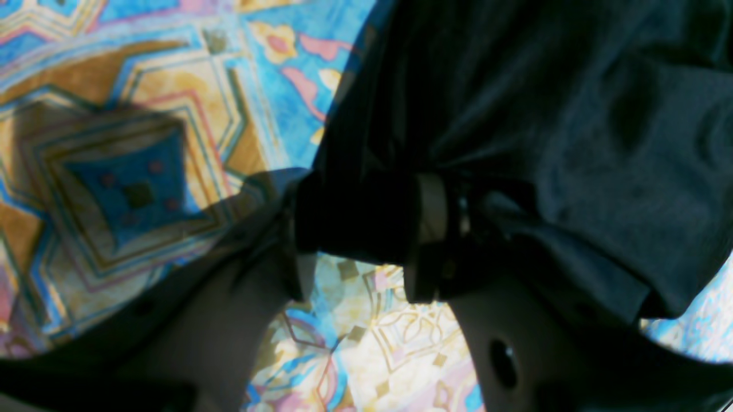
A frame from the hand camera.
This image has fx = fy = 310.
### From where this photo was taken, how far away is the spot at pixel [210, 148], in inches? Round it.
4 in

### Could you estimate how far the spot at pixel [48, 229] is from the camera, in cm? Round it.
9 cm

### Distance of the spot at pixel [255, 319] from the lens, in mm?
86 mm

